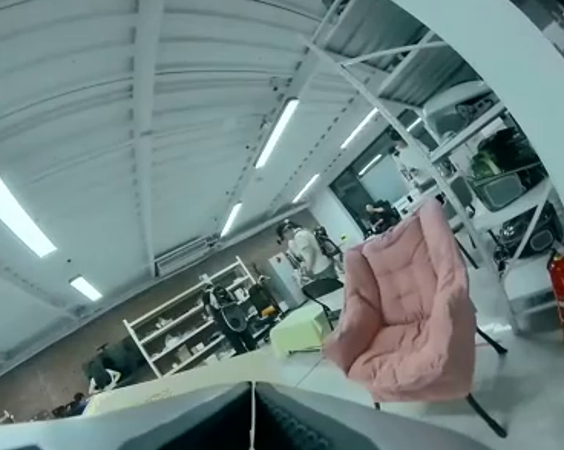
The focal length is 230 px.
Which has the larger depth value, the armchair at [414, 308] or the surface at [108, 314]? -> the surface at [108, 314]
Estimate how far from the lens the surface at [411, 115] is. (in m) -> 5.12 m
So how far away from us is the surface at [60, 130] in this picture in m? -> 1.45 m
